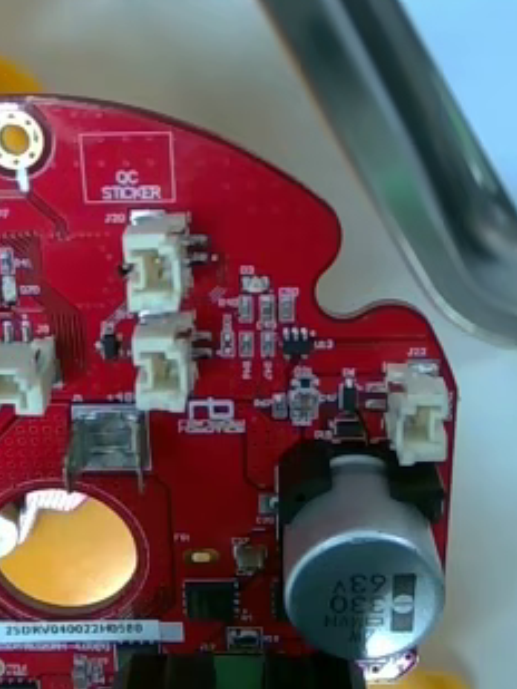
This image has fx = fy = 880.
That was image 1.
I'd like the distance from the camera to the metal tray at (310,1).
Approximately 17.8 cm.
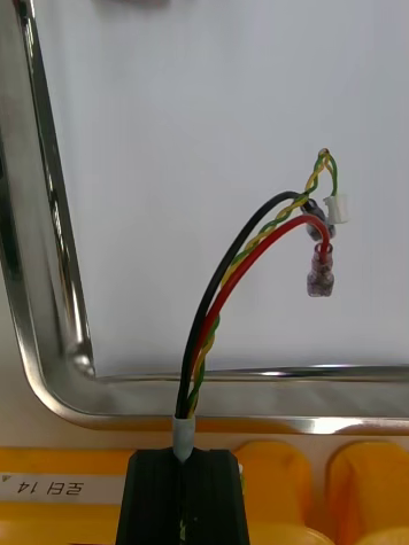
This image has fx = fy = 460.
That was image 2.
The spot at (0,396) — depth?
Approximately 28.9 cm.
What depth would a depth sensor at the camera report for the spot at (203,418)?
Approximately 24.6 cm.
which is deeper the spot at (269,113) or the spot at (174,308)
The spot at (174,308).
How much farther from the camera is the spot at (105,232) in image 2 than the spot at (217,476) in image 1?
13.9 cm.
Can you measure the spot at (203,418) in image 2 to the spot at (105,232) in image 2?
Approximately 11.2 cm.
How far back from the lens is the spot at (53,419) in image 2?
Approximately 29.2 cm.
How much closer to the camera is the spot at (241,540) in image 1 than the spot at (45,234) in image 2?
12.8 cm.
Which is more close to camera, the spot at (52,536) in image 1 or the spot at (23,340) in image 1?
The spot at (23,340) in image 1.
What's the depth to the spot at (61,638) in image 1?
Approximately 11.2 cm.
